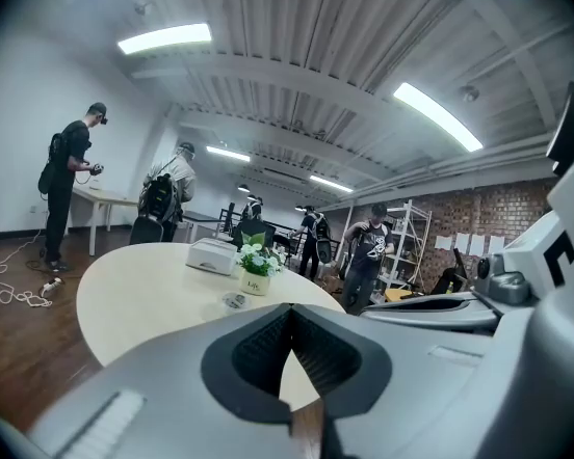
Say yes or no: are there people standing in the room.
Yes, several people are standing.
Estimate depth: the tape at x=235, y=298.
About 0.42 m
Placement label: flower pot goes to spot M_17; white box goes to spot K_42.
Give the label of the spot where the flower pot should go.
The flower pot should go to spot M_17.
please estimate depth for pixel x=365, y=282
About 1.65 m
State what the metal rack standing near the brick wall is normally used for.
It is normally used for storing things on its shelves.
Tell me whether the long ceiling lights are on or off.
They are on.
